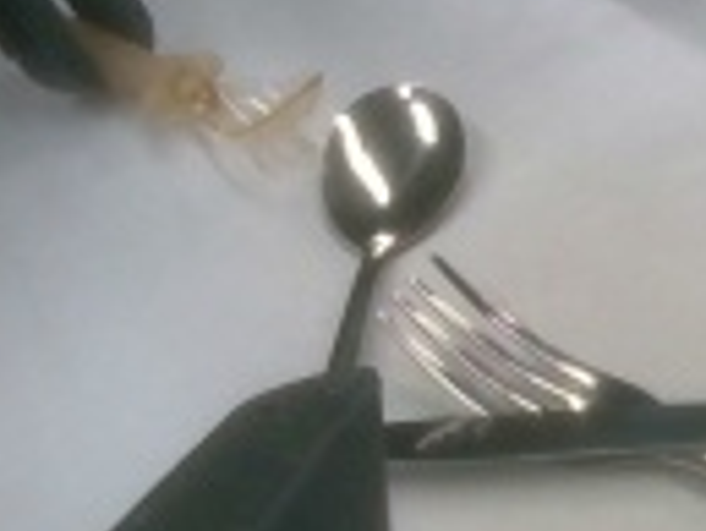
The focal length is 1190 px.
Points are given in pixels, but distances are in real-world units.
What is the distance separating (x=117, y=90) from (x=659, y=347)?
0.194 meters

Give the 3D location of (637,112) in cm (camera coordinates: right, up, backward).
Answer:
(7.4, 4.1, -31.0)

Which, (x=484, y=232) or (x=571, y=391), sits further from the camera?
(x=484, y=232)

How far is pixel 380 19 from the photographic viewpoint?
38.0 centimetres

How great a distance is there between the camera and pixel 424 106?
312 mm

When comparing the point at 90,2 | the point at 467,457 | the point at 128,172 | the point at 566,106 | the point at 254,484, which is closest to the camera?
the point at 254,484

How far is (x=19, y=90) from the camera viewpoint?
39.7cm

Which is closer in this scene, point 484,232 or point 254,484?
point 254,484

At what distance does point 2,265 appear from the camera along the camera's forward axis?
1.087ft

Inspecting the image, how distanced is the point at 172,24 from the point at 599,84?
148mm

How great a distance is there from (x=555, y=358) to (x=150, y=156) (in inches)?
5.79

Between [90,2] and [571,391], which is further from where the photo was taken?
[90,2]

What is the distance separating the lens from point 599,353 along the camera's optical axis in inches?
9.83

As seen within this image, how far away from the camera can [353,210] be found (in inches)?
11.85

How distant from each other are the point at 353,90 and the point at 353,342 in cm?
10.6

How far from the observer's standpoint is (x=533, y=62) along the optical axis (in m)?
0.340

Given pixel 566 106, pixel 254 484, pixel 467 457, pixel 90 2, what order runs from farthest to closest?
pixel 90 2, pixel 566 106, pixel 467 457, pixel 254 484

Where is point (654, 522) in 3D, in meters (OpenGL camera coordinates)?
(0.054, -0.047, -0.212)

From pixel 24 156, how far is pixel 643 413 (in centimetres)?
21.0

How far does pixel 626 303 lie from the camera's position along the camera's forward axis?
25.8 centimetres

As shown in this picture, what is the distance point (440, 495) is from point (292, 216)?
0.105 m

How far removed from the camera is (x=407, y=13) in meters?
0.378

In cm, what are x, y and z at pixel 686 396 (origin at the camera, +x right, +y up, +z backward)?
(6.6, -2.6, -23.3)
